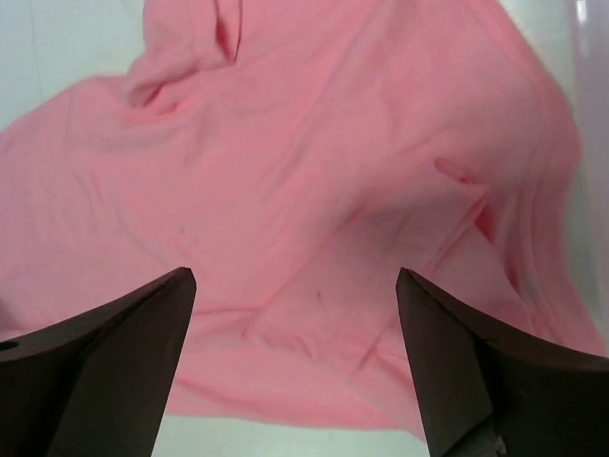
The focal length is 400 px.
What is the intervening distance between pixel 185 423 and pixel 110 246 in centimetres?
18.8

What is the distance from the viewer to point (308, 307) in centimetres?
28.1

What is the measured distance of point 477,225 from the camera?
0.217m

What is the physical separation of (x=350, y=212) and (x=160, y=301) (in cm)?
15.1

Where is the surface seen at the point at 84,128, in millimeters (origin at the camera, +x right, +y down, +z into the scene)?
(-176, -80, 317)

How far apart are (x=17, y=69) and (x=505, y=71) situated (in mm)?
367

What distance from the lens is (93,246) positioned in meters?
0.357

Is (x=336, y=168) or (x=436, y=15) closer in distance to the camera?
(x=436, y=15)

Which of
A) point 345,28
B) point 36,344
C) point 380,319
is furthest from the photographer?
point 380,319

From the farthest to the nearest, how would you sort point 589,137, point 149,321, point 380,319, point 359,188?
point 380,319, point 359,188, point 589,137, point 149,321

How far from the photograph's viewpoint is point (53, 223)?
14.62 inches

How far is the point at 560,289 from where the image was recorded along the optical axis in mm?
210

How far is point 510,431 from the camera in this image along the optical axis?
0.066 metres

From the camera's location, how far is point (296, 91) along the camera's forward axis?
236 millimetres

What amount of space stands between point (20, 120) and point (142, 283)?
0.177 m

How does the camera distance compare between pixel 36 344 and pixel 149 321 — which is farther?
pixel 149 321

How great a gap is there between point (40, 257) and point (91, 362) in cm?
38.6

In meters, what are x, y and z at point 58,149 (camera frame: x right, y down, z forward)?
(-0.210, -0.067, 0.337)

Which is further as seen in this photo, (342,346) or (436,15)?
(342,346)

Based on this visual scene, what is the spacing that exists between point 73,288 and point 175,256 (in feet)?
0.483

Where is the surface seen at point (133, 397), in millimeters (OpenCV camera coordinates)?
(-43, 43, 99)

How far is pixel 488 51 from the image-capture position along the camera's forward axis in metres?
0.191

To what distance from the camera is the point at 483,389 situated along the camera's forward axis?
0.076 m
